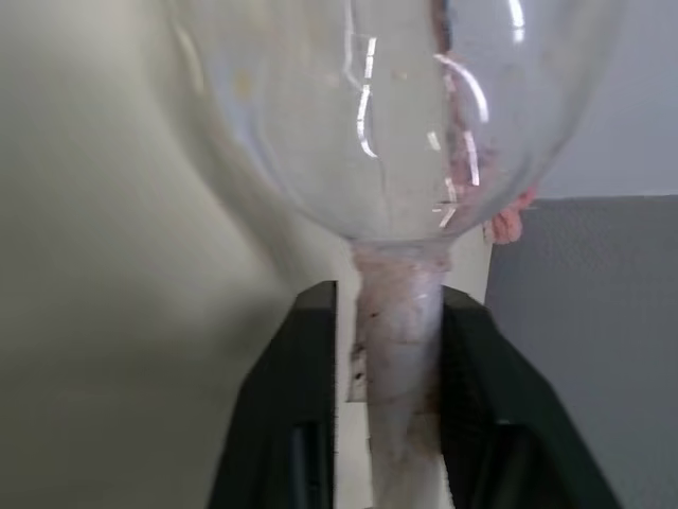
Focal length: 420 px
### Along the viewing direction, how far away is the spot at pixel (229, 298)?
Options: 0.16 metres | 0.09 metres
0.09 metres

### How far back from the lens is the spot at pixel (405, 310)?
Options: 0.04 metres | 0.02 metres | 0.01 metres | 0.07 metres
0.07 metres

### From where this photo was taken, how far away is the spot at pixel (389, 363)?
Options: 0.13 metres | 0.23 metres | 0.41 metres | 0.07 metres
0.07 metres

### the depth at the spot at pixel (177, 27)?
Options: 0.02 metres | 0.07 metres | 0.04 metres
0.07 metres

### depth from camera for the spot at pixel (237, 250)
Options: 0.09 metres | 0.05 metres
0.09 metres

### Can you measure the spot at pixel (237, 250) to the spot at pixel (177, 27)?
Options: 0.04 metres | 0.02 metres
0.04 metres

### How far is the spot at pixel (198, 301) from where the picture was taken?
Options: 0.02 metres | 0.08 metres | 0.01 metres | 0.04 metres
0.08 metres

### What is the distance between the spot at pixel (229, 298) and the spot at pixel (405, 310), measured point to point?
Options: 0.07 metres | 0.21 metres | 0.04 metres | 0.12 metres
0.04 metres

